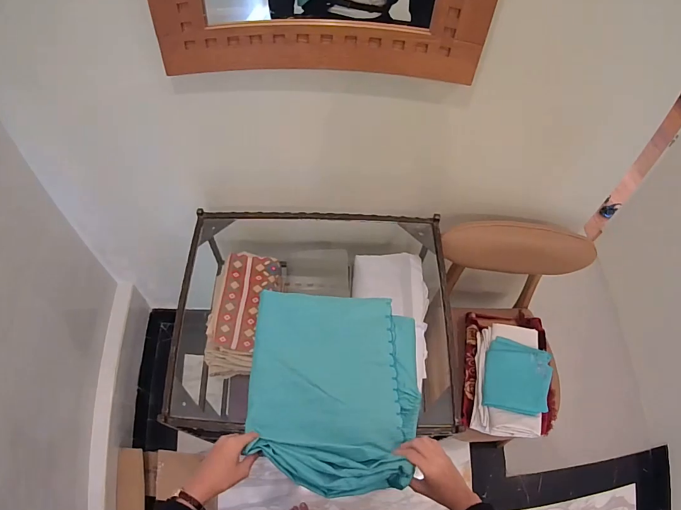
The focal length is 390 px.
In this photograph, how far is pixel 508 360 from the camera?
0.948 meters

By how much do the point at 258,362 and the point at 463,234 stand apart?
1.754 ft

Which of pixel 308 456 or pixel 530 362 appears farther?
pixel 530 362

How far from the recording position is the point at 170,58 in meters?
0.588

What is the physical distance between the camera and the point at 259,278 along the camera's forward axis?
93.9 cm

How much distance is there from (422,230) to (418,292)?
6.53 inches

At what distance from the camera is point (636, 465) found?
1.325 meters

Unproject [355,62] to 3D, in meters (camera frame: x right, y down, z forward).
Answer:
(0.026, -0.338, 0.621)

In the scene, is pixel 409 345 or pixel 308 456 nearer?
pixel 308 456

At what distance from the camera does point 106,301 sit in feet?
4.040

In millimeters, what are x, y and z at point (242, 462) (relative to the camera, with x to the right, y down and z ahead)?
(-147, 305, 506)

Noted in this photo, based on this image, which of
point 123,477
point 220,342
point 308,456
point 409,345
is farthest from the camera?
point 123,477

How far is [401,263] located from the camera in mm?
993

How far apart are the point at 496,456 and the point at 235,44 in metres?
1.623

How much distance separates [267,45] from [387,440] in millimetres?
691

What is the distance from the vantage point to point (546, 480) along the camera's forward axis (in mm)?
1304

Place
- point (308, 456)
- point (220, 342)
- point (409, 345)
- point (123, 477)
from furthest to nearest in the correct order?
point (123, 477) > point (220, 342) > point (409, 345) > point (308, 456)

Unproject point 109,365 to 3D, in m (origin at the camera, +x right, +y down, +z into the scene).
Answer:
(-0.819, 0.365, 1.158)

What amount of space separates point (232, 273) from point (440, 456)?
64.0 centimetres

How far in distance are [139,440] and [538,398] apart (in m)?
1.441

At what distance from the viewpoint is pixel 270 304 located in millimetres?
734

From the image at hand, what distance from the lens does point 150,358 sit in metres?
1.449

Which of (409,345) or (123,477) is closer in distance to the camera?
(409,345)
